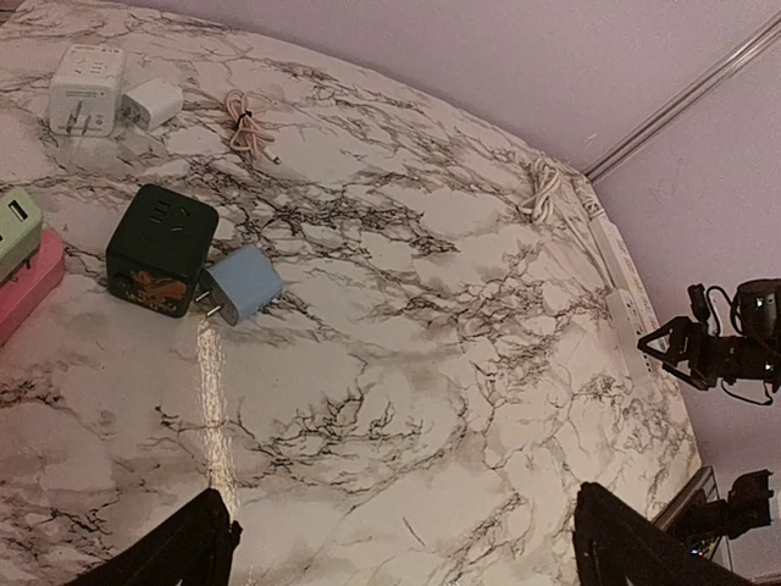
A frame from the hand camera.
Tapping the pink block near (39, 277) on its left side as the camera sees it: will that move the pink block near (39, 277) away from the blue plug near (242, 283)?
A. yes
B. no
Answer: B.
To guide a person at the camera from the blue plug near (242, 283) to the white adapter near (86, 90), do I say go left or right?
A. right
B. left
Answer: B.
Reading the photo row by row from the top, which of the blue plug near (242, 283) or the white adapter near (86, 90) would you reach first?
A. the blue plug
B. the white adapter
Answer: B.
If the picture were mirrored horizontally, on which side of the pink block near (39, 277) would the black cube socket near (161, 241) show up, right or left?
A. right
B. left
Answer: B.
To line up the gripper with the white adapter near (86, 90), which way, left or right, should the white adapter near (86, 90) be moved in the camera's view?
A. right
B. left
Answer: A.
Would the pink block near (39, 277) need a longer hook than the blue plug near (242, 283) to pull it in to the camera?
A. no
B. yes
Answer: A.
